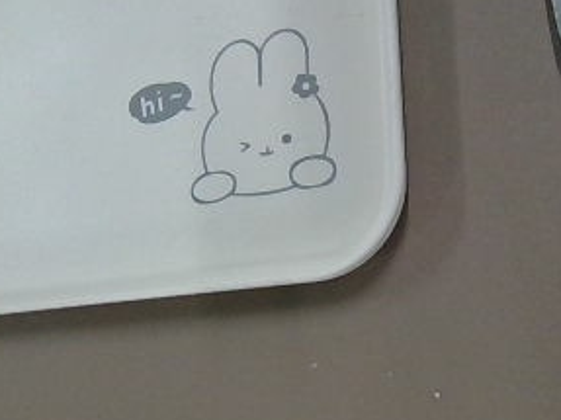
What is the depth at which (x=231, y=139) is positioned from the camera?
348 millimetres

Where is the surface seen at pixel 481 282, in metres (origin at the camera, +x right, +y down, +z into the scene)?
(0.066, 0.024, 0.293)

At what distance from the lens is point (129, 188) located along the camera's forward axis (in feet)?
1.20

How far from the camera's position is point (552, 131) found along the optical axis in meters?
0.29

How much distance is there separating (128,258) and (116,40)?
0.09 m

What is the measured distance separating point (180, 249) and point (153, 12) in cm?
9.9

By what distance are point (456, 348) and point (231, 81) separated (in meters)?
0.14

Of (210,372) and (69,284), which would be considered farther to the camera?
(69,284)

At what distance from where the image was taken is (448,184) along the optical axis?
0.30m

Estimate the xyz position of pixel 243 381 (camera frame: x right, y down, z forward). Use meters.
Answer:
(-0.013, 0.062, 0.327)

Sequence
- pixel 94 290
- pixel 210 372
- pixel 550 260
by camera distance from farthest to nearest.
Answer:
pixel 94 290 > pixel 210 372 > pixel 550 260

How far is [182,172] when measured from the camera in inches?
14.00

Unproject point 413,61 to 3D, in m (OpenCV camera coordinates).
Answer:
(0.047, -0.053, 0.320)

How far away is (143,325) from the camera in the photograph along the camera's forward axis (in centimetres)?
35.2

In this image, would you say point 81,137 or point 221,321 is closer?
point 221,321

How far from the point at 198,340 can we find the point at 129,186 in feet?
0.23

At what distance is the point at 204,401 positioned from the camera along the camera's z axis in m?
0.33

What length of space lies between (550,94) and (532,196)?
35 millimetres

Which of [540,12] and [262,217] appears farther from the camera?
[262,217]

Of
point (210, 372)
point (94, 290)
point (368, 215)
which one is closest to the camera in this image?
point (368, 215)

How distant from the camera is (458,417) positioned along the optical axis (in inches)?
11.31

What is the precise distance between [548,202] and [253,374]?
121 mm

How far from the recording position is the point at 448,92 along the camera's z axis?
0.31 m
